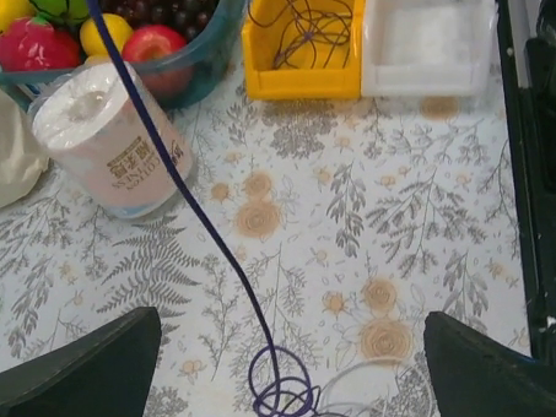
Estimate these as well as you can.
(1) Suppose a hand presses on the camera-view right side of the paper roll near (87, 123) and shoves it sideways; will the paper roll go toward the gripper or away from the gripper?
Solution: Away from the gripper
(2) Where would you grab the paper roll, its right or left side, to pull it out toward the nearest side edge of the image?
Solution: Left
